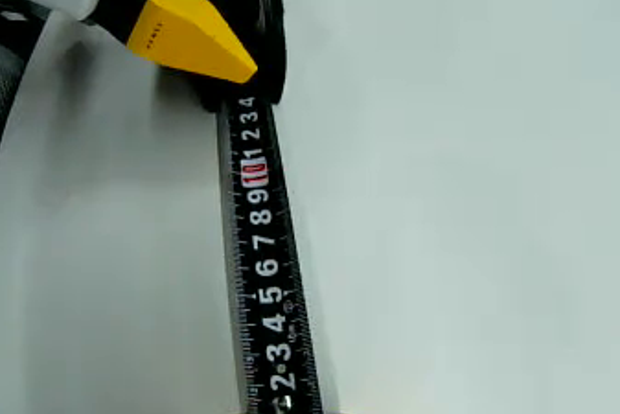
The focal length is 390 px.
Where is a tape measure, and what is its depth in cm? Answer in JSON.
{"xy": [284, 407], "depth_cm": 10.7}
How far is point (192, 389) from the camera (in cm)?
13.2
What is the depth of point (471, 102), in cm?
18.1
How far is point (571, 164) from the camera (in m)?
0.166
